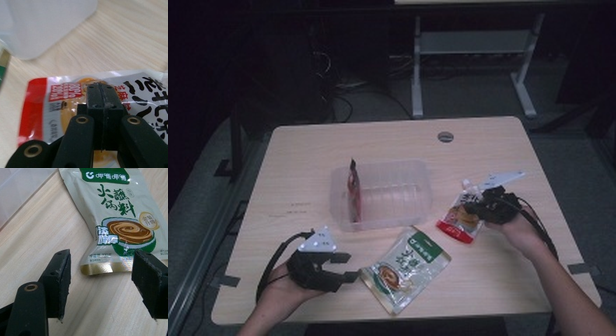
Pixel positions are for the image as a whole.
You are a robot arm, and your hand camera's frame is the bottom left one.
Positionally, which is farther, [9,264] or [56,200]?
[56,200]

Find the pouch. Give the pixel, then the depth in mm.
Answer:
[122,213], 188 mm

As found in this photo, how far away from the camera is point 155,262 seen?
83 millimetres

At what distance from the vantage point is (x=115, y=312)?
0.147m

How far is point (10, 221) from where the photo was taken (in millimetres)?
179

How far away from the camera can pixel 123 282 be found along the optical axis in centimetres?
16.1

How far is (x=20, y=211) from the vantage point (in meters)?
0.186

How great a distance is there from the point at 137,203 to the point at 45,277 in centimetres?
17.6

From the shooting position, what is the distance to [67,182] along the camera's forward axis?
206 mm

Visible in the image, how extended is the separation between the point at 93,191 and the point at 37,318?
0.583 ft

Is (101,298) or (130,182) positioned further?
(130,182)

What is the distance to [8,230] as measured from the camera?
0.570ft

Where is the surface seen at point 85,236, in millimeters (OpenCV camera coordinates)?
(1, -19, 181)

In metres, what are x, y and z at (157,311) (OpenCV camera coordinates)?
(0.037, 0.030, 0.075)

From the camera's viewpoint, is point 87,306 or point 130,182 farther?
point 130,182

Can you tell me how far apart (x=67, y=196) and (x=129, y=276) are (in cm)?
13.1

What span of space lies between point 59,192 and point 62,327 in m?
0.165

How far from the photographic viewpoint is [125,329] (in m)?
0.141
